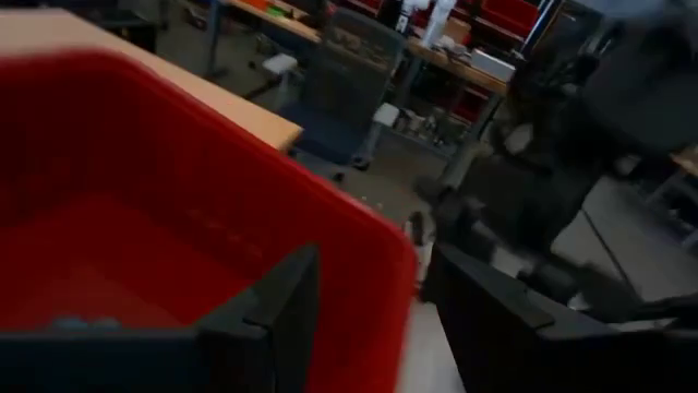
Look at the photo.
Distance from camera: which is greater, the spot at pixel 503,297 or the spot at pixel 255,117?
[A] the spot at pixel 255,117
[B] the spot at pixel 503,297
[A] the spot at pixel 255,117
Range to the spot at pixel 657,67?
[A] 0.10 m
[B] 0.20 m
[B] 0.20 m
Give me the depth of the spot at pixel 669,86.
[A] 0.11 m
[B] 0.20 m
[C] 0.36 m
[B] 0.20 m
